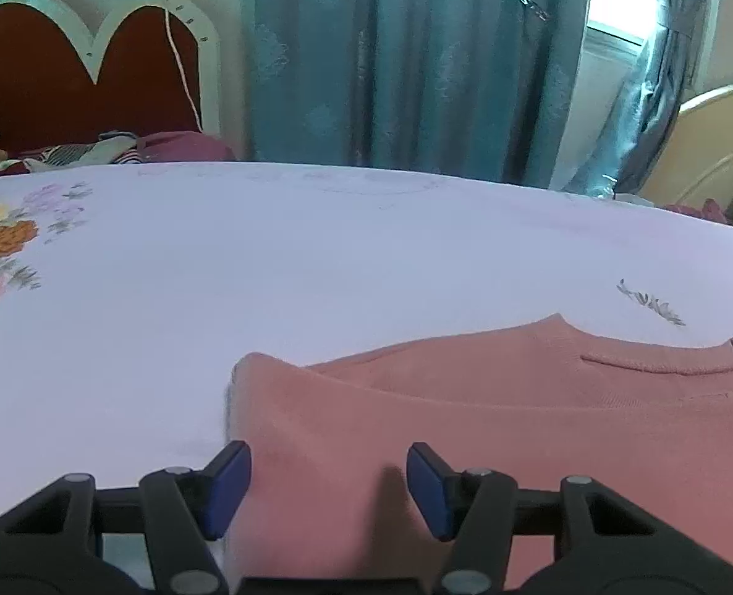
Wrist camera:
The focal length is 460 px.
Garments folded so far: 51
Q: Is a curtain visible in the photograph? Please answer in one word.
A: Yes
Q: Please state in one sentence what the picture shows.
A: The picture shows a folded pink garment lying on a pale, flower-patterned sheet, with the two fingers of a gripper in the foreground.
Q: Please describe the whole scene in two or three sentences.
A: A pink garment lies on a bed covered with a pale sheet bearing floral designs, and two dark gripper fingers extend over it from the bottom of the view. Behind the bed hang blue-green curtains beside a bright window. A dark reddish-brown panel with a pale, curved border stands at the upper left.
Q: From the camera's point of view, is the red heart-shaped headboard located at <77, 72> more than 30 inches away? True or false?
A: True
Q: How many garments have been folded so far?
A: 51 garments
